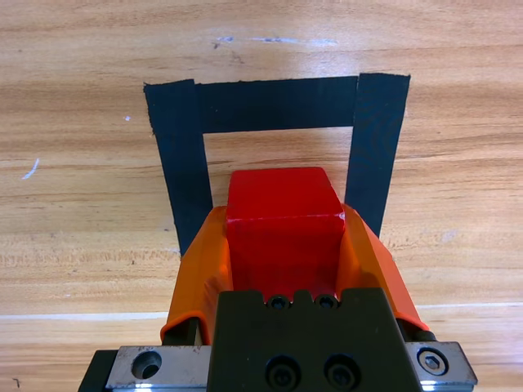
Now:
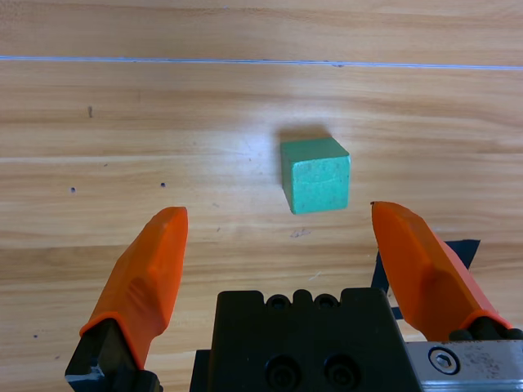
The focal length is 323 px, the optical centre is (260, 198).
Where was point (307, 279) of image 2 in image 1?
[19, 177]
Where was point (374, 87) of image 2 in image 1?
out of view
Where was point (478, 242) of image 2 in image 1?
[405, 82]
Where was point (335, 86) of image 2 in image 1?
out of view
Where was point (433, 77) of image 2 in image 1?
out of view
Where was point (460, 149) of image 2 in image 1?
out of view
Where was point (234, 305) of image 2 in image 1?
on the gripper
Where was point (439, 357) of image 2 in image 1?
on the gripper
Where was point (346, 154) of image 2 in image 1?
out of view
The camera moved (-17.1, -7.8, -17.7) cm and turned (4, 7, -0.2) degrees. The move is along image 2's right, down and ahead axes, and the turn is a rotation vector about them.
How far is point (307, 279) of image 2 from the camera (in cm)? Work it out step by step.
Match in image 1: (19, 177)
Lens distortion: small
With the camera's turn undone = (19, 177) rotated by (-4, -7, 0.2) degrees = (-48, 198)
Shift in x = -48 - 307 = -355 px
Pixels from centre = -48 - 260 = -308 px
Depth = (focal length · move right - pixels from centre · move ahead) / shift = (323 · (-17.1) - (-308) · (-17.7)) / (-355) = (-5523.3 - 5451.6) / (-355) = -10974.9 / (-355) = 30.9 cm
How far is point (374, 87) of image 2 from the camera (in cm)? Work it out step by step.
Match in image 1: out of view, so can't triangulate
Estimated depth ≈ 23.1 cm
